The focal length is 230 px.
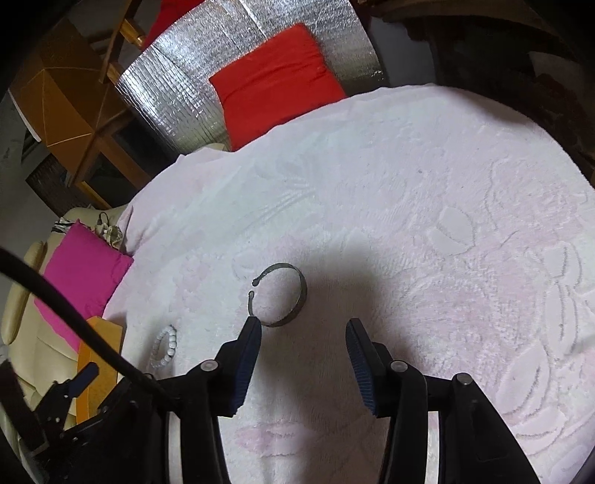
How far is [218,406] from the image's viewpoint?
0.211ft

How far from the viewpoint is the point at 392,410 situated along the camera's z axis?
61 mm

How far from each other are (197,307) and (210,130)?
91.8cm

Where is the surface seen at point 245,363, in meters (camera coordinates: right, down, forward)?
(-0.022, 0.041, 0.085)

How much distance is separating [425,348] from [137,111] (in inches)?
49.55

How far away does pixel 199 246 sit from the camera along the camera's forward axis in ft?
1.10

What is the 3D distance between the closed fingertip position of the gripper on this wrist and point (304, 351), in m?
0.05

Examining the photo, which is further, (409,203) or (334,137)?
(334,137)

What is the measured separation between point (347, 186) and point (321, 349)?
18.0 centimetres

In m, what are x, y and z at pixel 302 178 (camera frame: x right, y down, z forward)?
(0.002, -0.116, 0.303)

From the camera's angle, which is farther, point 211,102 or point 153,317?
point 211,102

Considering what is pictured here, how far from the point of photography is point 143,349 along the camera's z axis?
28.1 centimetres

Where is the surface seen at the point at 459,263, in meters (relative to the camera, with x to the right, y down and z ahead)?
(0.125, 0.001, 0.149)

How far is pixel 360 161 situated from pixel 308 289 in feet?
0.59

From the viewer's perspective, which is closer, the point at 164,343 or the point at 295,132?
the point at 164,343

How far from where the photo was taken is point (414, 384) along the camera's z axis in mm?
63

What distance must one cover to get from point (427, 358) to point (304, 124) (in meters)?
0.49

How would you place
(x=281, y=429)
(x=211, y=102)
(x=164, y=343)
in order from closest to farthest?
(x=281, y=429), (x=164, y=343), (x=211, y=102)

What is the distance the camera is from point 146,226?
1.927 ft

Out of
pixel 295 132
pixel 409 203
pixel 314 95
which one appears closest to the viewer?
pixel 409 203

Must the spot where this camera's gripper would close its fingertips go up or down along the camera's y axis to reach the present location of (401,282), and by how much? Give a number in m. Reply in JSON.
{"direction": "up", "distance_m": 0.021}

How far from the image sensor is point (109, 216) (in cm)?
73.6

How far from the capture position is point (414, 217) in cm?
19.0

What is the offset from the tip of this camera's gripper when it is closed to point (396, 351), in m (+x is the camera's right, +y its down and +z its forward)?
(0.066, 0.026, 0.011)

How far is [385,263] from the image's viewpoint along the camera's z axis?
18.2cm

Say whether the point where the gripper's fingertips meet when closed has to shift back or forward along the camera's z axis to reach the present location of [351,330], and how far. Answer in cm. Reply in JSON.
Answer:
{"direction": "back", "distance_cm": 2.4}

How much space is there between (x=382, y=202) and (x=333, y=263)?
0.08 metres
